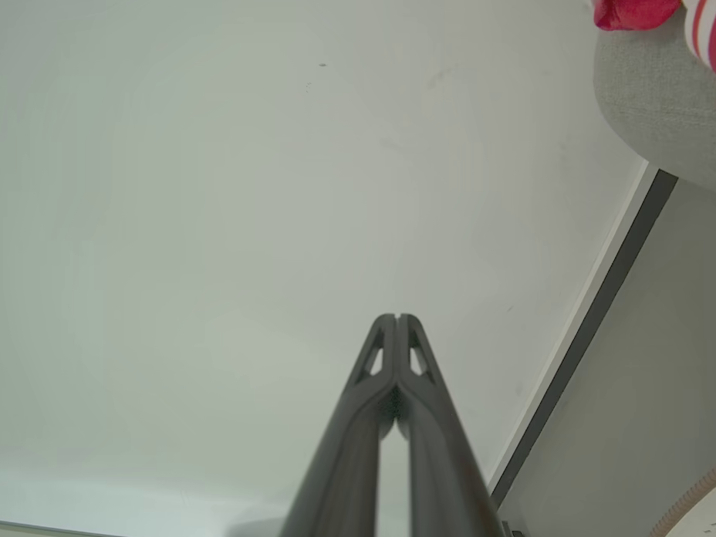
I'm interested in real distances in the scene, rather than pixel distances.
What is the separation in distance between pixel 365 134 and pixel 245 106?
0.576 feet

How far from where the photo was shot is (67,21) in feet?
1.816

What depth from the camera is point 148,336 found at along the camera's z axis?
0.763 metres

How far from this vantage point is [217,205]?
2.118 ft

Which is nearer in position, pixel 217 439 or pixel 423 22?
pixel 423 22

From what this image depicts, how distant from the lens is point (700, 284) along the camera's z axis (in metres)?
0.501

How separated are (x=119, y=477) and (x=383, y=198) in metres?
0.961

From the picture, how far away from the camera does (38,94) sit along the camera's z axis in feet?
1.949

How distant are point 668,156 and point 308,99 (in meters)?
0.459

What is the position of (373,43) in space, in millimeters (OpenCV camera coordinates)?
(21, -306, 533)

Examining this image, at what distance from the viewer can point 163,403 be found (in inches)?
32.90

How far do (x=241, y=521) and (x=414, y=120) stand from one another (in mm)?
1087

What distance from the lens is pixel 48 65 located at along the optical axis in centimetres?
57.7

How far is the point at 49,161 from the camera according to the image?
0.634 meters

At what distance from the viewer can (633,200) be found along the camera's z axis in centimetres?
57.9

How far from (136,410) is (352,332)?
529mm

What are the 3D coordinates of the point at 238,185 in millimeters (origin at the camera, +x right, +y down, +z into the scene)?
(-188, -129, 629)

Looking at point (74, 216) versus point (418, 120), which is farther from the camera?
point (74, 216)

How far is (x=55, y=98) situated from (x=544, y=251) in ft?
2.609

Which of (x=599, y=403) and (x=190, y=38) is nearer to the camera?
(x=190, y=38)

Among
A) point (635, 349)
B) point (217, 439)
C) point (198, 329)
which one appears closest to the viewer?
point (635, 349)

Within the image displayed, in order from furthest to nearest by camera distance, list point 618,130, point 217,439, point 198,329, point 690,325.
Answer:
point 217,439 → point 198,329 → point 690,325 → point 618,130

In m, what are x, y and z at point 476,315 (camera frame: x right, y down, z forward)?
(0.224, 0.089, 0.689)
